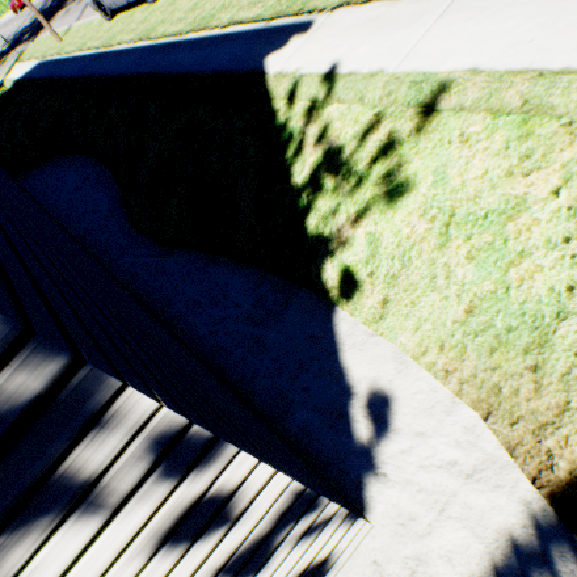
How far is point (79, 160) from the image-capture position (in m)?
10.9

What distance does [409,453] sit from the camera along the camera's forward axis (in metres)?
3.16

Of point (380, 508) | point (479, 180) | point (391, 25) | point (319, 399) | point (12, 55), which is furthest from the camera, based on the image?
point (12, 55)

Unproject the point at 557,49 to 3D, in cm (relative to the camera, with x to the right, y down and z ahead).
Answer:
(190, -169, 334)

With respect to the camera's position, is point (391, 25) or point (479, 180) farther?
point (391, 25)

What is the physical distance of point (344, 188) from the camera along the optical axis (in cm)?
425

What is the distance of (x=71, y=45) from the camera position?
15.0m

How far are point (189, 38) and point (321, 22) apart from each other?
3.66m

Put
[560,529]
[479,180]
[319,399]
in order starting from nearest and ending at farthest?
1. [560,529]
2. [479,180]
3. [319,399]

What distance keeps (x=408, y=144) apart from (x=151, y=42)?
26.3 feet

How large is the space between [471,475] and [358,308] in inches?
66.4

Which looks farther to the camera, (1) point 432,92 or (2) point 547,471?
(1) point 432,92

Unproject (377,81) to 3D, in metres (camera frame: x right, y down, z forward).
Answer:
(0.80, -1.92, 4.20)

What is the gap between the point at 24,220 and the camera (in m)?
3.29

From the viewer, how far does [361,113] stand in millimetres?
4329

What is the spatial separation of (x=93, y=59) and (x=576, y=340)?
13.2 meters

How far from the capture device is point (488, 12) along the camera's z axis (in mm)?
4014

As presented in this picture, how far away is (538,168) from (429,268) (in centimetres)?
97

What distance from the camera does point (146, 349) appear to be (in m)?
2.14

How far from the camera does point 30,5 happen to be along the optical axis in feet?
51.8

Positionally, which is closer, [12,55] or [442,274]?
[442,274]

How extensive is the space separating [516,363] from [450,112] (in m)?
2.12

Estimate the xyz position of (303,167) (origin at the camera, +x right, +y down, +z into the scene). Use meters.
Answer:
(0.14, -1.28, 4.65)
